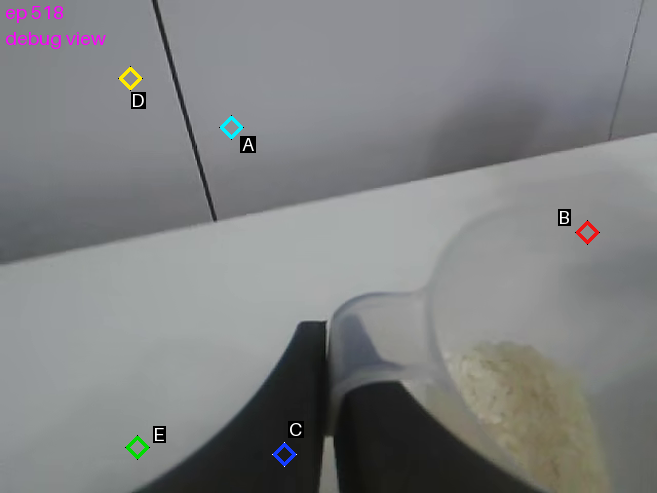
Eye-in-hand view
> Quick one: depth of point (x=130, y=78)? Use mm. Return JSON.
{"value_mm": 407}
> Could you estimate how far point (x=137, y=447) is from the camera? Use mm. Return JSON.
{"value_mm": 269}
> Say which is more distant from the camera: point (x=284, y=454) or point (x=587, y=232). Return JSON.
{"value": "point (x=587, y=232)"}
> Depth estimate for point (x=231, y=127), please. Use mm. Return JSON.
{"value_mm": 452}
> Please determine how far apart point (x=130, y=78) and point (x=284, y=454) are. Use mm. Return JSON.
{"value_mm": 397}
